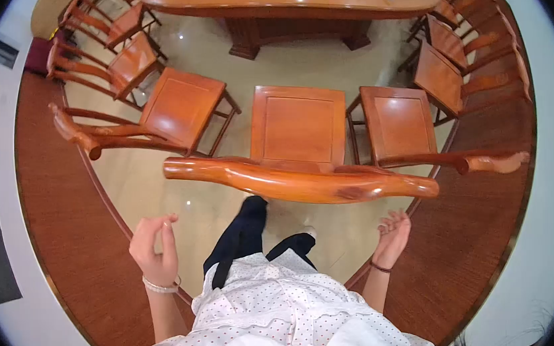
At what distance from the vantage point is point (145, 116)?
3.029 feet

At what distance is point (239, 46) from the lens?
123.4 cm

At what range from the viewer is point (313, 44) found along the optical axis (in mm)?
1351

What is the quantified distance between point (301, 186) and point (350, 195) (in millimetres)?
78

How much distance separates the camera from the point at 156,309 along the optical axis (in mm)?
220

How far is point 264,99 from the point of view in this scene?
0.908 meters

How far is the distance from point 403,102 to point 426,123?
0.192m

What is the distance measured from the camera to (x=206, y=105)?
0.901m

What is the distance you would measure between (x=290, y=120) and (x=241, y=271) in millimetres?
678

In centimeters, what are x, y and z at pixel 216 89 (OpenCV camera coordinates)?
(-29.8, -41.1, 92.2)

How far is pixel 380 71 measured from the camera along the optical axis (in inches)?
53.99

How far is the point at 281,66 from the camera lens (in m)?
1.440

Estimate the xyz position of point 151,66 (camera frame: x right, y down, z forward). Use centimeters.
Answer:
(-79.8, -67.8, 99.4)

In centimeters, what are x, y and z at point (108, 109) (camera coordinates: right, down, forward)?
(-165.6, -62.8, 142.5)

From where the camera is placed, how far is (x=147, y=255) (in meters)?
0.192

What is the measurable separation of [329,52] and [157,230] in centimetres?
162.2
